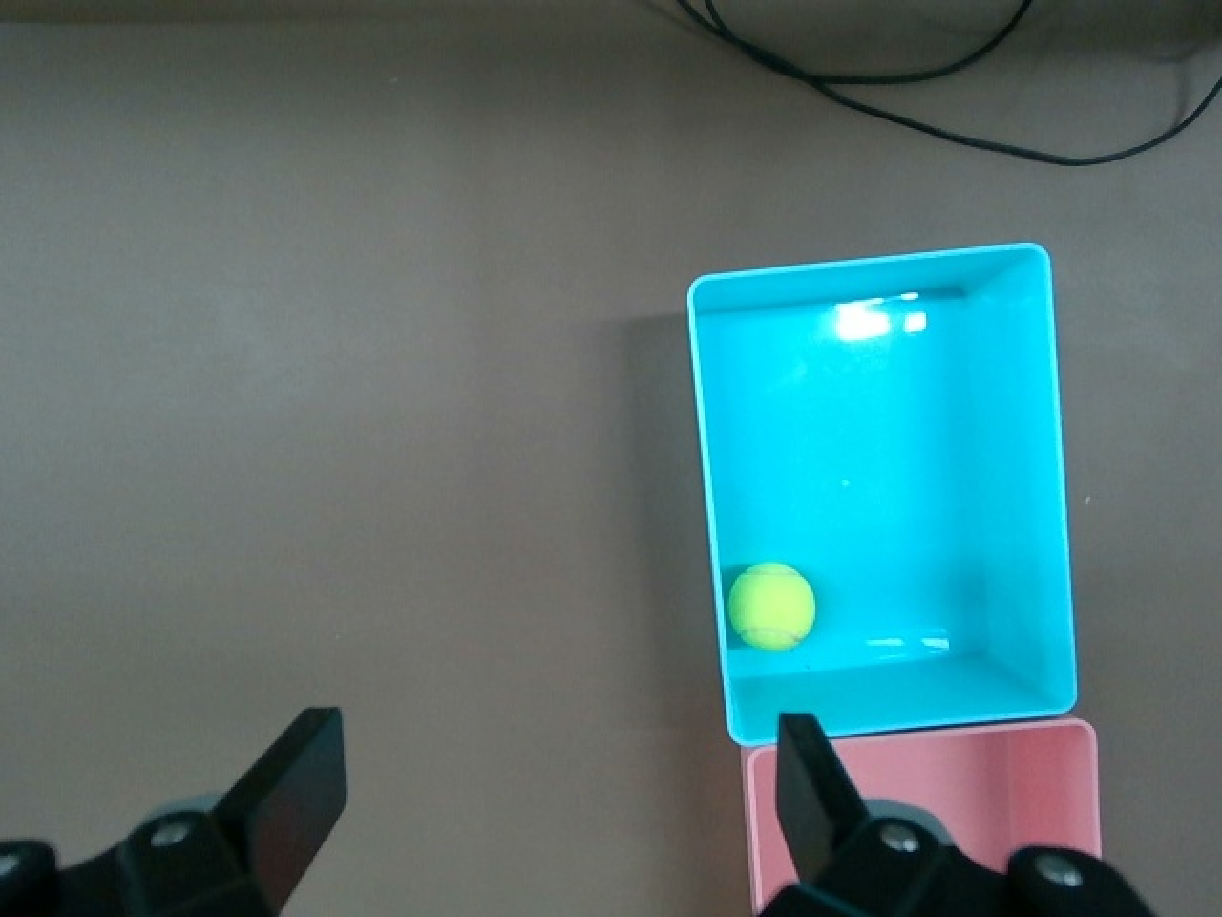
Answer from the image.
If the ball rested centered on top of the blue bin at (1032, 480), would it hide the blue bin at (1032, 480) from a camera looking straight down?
no
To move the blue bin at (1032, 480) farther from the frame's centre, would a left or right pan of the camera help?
left
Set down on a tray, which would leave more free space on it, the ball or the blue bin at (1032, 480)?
the ball
